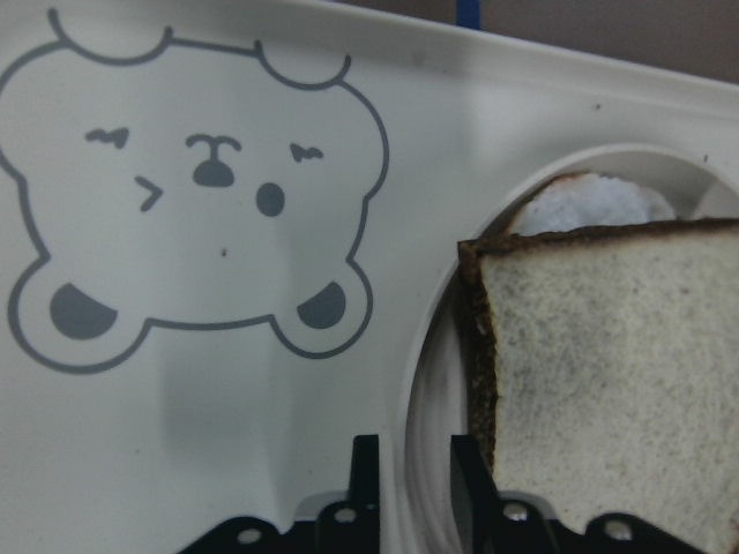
- Tell me how far into the scene the spot at (325, 526) sits, measured from the camera. Report lengths in m. Digits only.
= 0.11
- Tell me: the bread at (613, 394) or the spot at (51, 223), which is nearer the camera?
= spot at (51, 223)
- What's the length of the vector from the bread at (613, 394) to the spot at (377, 192)? Report lengths in m. Digits only.
= 0.11
- Quick check: how far is the spot at (51, 223) from the spot at (325, 526)? Report lengths in m. Digits only.
= 0.12
- Estimate how far from the lens the spot at (240, 450) is. Report lengths in m. Digits only.
= 0.17
- The spot at (527, 21) is how far from the spot at (209, 367)? Report lengths in m. Digits only.
= 0.17
